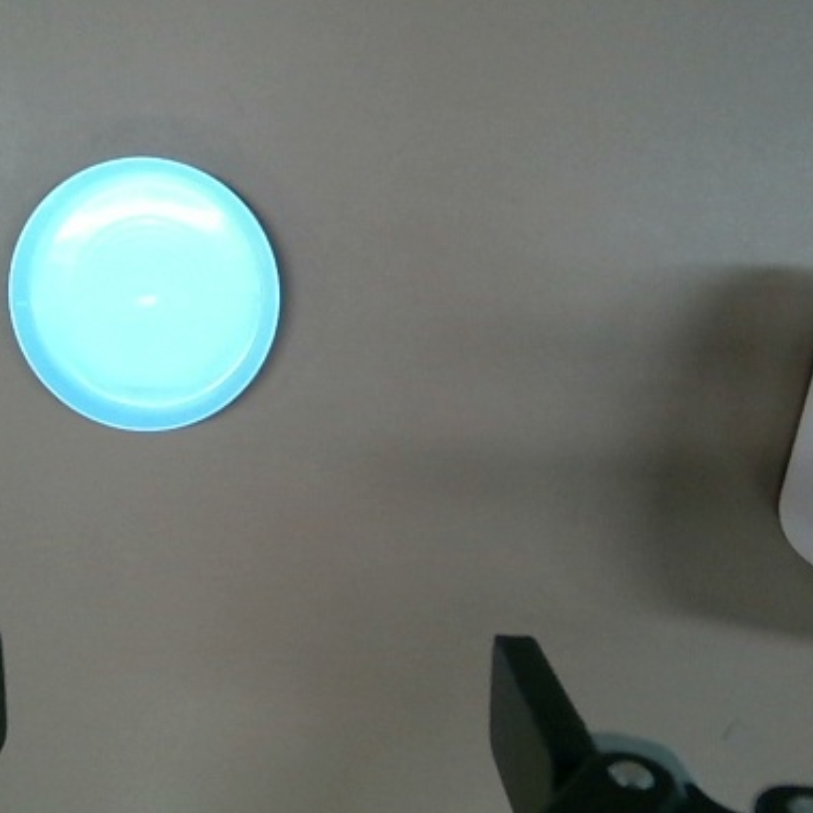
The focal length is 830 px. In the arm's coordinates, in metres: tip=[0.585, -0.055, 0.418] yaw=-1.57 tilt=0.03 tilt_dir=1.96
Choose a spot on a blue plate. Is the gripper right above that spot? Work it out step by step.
Blue plate: at (144, 280)
Where the gripper would land: (302, 398)
Offset right in the image ≈ -0.108 m
Offset up in the image ≈ 0.084 m
Image right, in the arm's axes = (cos(yaw), sin(yaw)) = (cos(-1.57), sin(-1.57)) = (0.001, -1.000)
Image up, in the arm's axes = (-sin(yaw), cos(yaw)) = (1.000, 0.001)
Move = offset right · image right + offset up · image up = -0.108 · (0.001, -1.000) + 0.084 · (1.000, 0.001) = (0.084, 0.108) m
Goal = tip + move = (0.585, -0.055) + (0.084, 0.108) = (0.669, 0.053) m
Length of the move = √(0.084² + 0.108²) = 0.137 m
Lined up (within 0.02 m)? 0.137 ≥ 0.02, so no
